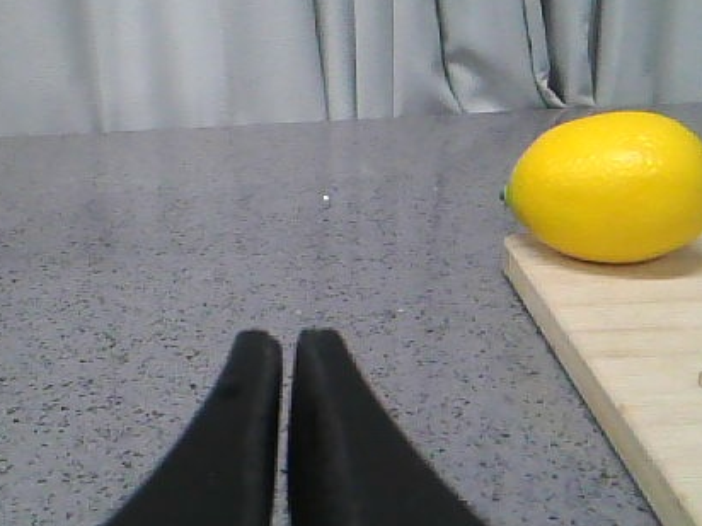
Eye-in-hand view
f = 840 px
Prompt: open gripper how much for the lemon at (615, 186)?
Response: 7.3 cm.

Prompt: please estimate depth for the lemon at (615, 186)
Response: 34.7 cm.

